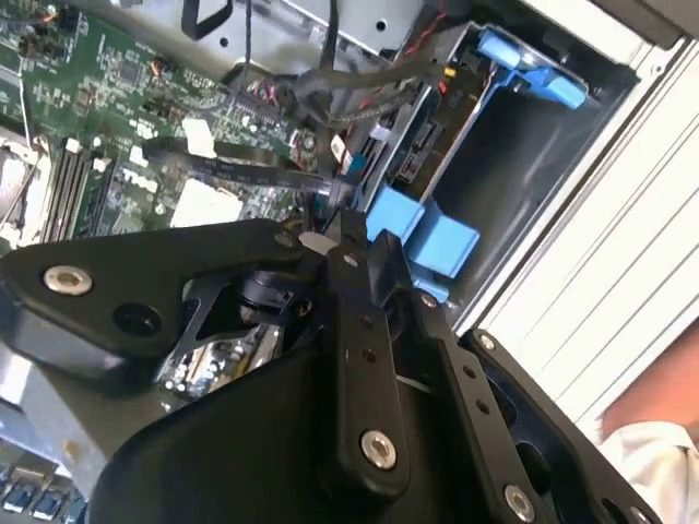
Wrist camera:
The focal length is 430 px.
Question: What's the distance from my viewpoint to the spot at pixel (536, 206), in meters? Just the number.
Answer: 0.198

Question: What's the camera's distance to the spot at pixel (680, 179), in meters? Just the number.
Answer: 0.353

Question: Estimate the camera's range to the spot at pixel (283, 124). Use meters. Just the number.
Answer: 0.309

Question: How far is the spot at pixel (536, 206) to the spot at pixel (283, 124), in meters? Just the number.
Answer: 0.188

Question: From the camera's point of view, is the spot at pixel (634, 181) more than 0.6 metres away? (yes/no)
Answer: No

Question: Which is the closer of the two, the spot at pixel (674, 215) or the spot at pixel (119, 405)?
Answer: spot at pixel (119, 405)

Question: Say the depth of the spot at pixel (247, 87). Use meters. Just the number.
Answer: 0.296

